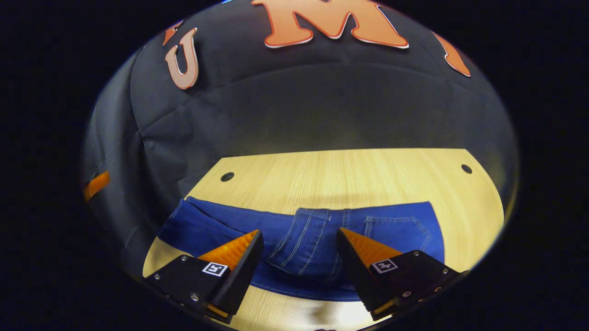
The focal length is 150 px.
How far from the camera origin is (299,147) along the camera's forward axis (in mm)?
505

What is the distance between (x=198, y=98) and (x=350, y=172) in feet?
1.988

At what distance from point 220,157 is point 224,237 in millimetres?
486

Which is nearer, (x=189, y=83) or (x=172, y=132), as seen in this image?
(x=189, y=83)

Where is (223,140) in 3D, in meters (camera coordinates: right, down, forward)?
(-0.296, -0.135, 0.550)

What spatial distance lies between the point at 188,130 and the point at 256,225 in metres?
0.598

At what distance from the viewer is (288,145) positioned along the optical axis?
508 mm

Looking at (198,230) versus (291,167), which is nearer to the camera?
(198,230)

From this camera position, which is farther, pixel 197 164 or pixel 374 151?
pixel 197 164

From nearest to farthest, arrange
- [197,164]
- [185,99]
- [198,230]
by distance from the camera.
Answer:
[198,230] → [185,99] → [197,164]

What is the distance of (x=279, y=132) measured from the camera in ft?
1.540

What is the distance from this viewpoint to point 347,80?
291 mm

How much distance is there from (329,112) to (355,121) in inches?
3.22

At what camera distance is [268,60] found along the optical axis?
28.0 centimetres

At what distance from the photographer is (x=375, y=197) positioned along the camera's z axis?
0.980ft

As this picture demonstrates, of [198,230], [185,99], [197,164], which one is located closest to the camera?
[198,230]

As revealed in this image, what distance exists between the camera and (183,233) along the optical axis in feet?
0.905

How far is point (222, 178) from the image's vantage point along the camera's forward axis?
1.659 feet

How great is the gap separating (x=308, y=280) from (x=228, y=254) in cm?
14.0

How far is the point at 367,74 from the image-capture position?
260 millimetres

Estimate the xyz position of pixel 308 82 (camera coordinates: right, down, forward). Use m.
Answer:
(0.034, -0.255, 0.319)

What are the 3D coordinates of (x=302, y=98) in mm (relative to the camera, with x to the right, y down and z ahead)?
(20, -220, 360)

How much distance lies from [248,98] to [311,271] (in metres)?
0.497
